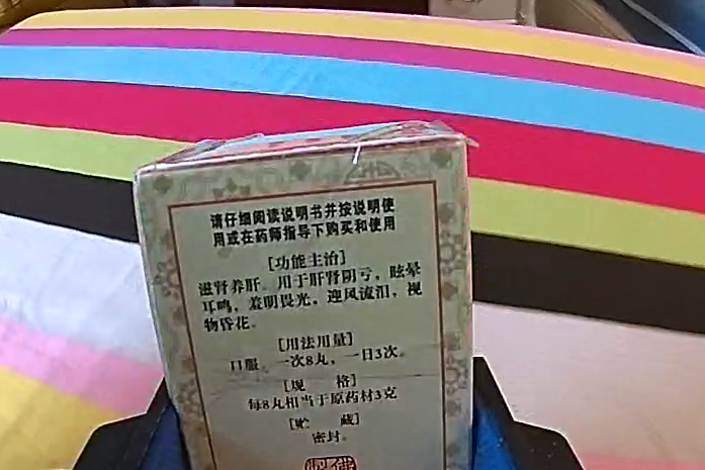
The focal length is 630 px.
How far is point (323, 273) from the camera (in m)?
0.09
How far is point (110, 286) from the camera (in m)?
0.25
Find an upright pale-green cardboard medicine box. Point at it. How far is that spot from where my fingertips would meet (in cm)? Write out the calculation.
Where the fingertips would meet: pixel (335, 390), depth ≈ 12.9 cm
Upright pale-green cardboard medicine box: pixel (314, 373), depth ≈ 9.3 cm
Forward = object depth - fingertip depth = 9.3 - 12.9 = -3.6 cm
Right of the fingertips ≈ -0.4 cm
Down from the fingertips ≈ -1.3 cm
Straight-line distance = √(forward² + right² + down²) = √((-3.6)² + (-0.4)² + (-1.3)²) = 3.8 cm
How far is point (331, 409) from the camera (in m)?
0.10
